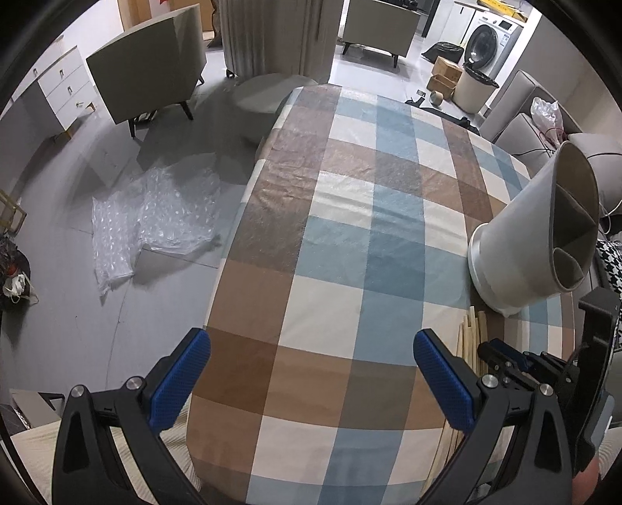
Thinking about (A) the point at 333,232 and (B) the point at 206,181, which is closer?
(A) the point at 333,232

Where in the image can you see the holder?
(521, 233)

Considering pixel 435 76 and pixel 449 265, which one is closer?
pixel 449 265

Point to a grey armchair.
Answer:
(152, 82)

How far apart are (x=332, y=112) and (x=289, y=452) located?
41.2 cm

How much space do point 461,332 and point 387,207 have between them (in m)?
0.156

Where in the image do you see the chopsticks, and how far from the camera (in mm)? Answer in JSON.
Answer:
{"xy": [472, 334], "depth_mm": 202}

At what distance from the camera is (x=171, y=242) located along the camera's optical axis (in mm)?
529

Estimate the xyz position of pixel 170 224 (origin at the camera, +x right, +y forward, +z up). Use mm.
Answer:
(-375, 558, 108)

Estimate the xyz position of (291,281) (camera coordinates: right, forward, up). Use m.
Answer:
(-0.017, 0.208, -0.014)

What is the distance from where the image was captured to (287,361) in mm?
185

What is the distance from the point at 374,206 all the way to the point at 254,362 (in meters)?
0.195

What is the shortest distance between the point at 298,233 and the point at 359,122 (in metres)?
0.207

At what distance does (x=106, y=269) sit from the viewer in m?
0.505

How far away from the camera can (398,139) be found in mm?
294

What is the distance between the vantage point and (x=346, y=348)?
19.3 centimetres

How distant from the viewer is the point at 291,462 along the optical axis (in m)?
0.152

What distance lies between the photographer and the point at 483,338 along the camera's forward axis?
0.659 ft

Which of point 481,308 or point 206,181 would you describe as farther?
point 206,181

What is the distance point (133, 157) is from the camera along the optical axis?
26.37 inches

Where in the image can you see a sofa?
[517,117]
